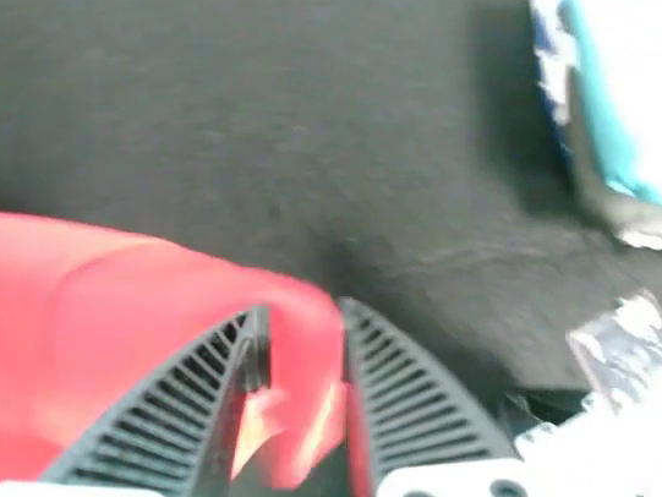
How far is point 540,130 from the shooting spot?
13.38 inches

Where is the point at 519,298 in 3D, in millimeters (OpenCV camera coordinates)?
(105, 28, 314)

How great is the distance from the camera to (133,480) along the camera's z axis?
81 millimetres

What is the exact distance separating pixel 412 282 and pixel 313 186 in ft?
0.294

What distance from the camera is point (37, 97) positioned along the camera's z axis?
0.386 metres

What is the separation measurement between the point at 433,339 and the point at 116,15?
1.011 ft

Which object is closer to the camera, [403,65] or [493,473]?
[493,473]

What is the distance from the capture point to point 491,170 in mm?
339

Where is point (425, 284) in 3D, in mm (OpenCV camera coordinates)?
(55, 21, 326)

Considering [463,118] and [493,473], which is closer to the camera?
[493,473]

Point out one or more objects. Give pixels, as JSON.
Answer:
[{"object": "red shirt", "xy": [99, 313]}]

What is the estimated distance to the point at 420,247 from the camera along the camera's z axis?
0.334 metres

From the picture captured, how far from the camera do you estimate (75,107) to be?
378 mm

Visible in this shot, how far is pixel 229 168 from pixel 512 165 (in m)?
0.181

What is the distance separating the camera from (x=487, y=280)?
12.58 inches

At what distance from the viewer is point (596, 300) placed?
306 mm

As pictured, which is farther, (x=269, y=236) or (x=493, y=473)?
(x=269, y=236)

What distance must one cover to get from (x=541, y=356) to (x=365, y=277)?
105 millimetres
